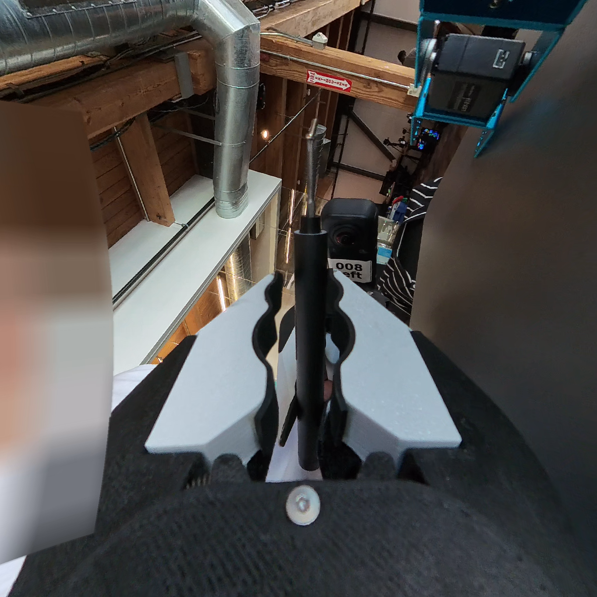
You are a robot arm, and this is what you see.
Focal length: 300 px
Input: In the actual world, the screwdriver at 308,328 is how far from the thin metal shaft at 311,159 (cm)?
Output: 8.0 cm.
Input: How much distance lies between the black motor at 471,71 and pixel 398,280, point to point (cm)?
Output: 107.8 cm.
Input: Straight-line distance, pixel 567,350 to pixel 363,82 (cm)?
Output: 347.6 cm.
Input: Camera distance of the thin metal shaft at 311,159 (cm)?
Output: 13.5 cm.
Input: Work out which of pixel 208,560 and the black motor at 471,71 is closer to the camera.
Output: Pixel 208,560.
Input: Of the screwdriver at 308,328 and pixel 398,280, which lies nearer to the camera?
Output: The screwdriver at 308,328.
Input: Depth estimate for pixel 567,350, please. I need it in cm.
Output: 8.7 cm.
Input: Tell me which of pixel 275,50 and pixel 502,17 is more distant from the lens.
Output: Pixel 275,50.
